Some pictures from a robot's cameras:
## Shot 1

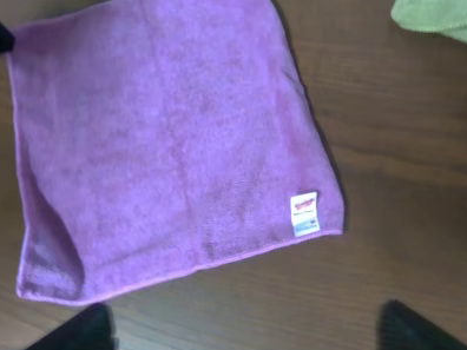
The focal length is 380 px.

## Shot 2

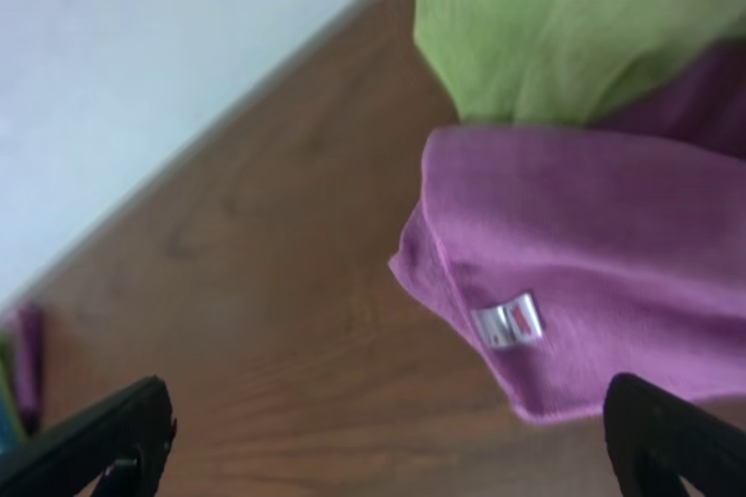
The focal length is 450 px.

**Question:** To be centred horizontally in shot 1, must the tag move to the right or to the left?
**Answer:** left

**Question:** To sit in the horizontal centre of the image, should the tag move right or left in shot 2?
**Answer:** left

